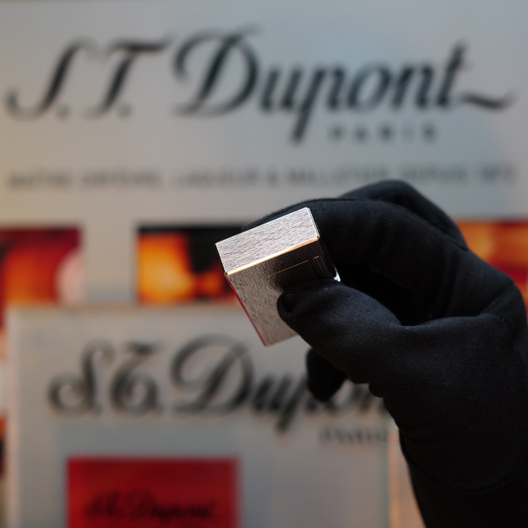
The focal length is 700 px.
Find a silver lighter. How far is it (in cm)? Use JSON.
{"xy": [274, 267], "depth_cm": 25.7}
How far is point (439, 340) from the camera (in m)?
0.27
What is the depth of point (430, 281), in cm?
30.1
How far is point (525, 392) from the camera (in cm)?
28.3
